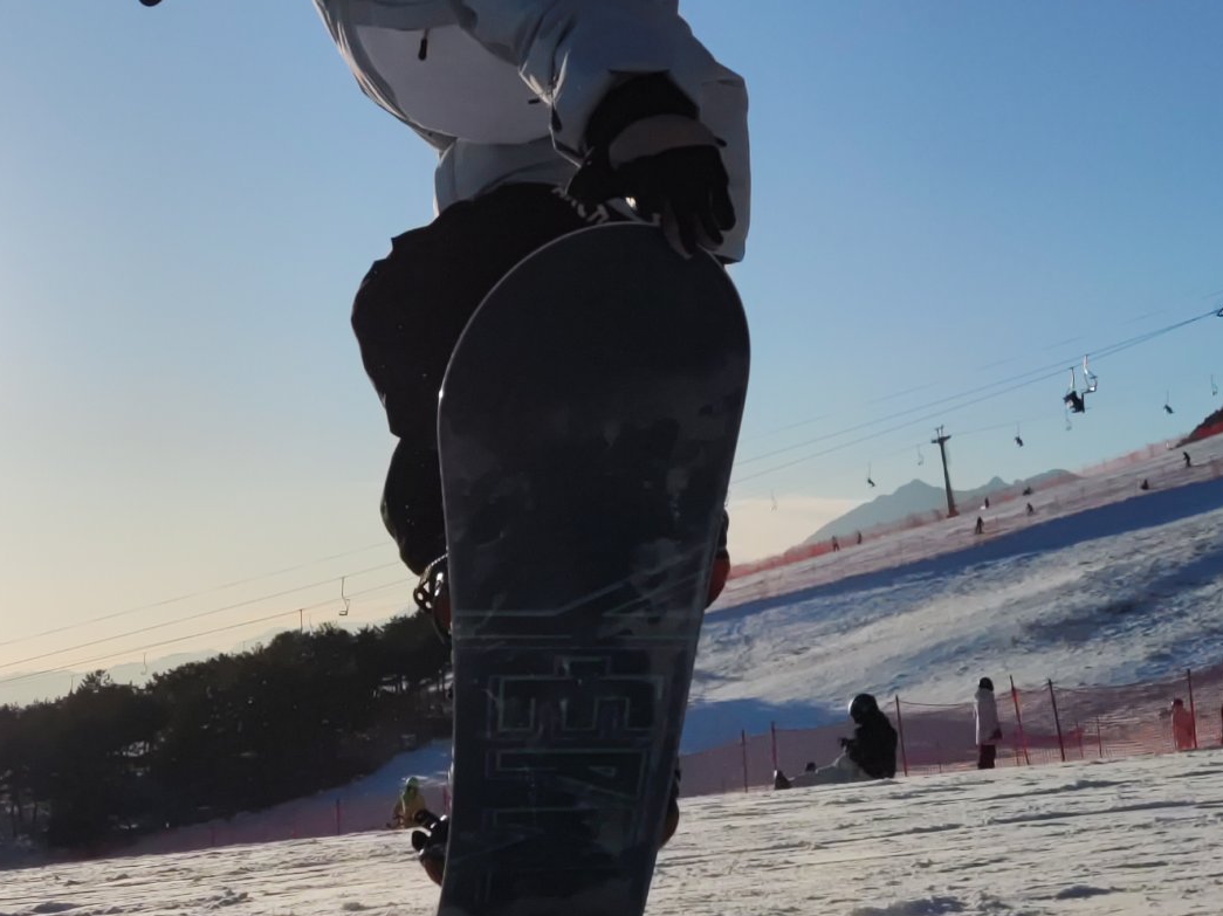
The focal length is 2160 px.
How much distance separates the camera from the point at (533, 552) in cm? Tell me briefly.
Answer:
Its depth is about 230cm.
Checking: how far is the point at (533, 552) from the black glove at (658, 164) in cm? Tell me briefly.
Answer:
Around 44cm.
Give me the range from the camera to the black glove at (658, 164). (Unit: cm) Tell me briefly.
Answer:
Around 215cm.
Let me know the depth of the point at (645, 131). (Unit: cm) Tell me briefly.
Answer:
Roughly 217cm from the viewpoint.
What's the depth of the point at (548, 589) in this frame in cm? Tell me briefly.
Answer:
230cm from the camera.
